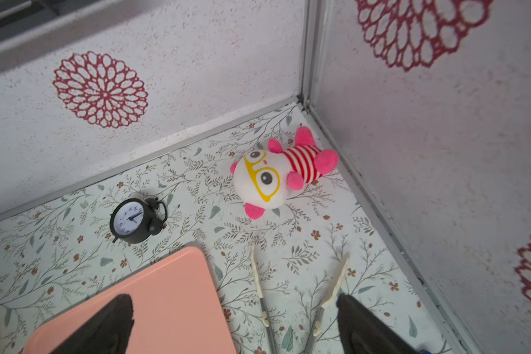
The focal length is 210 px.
Prompt: Which side would I find the black clock on relative to my fingers, left or right?
Response: Left

Prompt: Estimate the straight-line distance from the gripper tips to the pink tray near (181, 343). Round it.
Response: 35 centimeters

Prompt: From where this photo was taken, how far away is the black clock? Round it.
Response: 46 centimeters

Prompt: Which direction and how far sideways to align the fingertips with the pink-and-white plush toy? Round it.
Response: 7 centimeters to the right

Prompt: How far must the jaws travel forward to reach the level of the pink-and-white plush toy? Round it.
Response: 29 centimeters

